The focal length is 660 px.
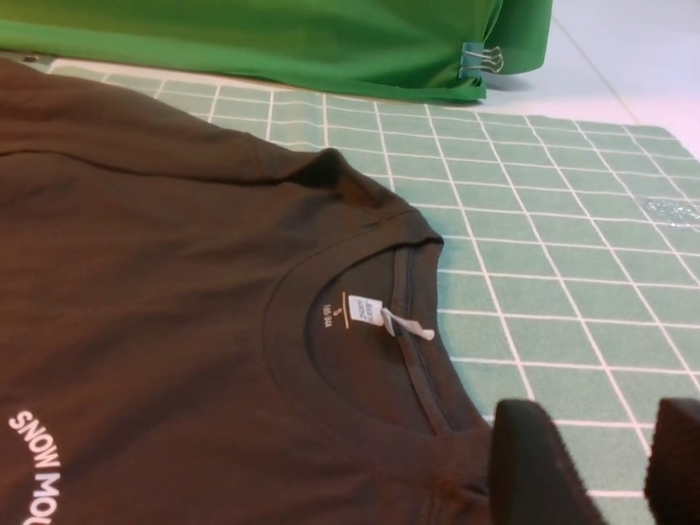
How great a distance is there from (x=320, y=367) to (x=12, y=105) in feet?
1.107

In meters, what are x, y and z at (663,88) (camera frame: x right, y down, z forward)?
(0.368, -0.205, 0.779)

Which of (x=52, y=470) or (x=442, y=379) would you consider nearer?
(x=52, y=470)

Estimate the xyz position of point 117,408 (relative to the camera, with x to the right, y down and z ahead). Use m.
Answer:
(-0.103, 0.065, 0.295)

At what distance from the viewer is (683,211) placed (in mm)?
524

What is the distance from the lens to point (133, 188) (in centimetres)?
44.5

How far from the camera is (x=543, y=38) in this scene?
2.220 ft

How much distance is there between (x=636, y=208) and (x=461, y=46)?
0.233 meters

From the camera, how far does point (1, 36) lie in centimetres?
61.3

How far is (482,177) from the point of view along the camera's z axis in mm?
530

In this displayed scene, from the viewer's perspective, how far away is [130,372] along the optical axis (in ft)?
1.027

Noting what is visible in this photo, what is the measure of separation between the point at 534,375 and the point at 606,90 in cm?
51.0

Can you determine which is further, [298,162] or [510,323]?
[298,162]

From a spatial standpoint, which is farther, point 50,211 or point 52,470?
point 50,211

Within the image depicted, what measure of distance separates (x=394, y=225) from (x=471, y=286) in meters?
0.068

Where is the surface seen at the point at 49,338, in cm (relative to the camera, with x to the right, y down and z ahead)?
(-14.6, 3.7, 32.5)

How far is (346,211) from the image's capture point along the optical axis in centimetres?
45.6

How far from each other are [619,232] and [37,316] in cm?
38.8

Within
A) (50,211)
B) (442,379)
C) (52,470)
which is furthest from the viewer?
(50,211)

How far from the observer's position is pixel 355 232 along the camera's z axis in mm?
433

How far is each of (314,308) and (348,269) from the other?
1.71 inches

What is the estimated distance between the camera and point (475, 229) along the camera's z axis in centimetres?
46.3

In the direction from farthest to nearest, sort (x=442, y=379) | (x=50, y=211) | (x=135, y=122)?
1. (x=135, y=122)
2. (x=50, y=211)
3. (x=442, y=379)
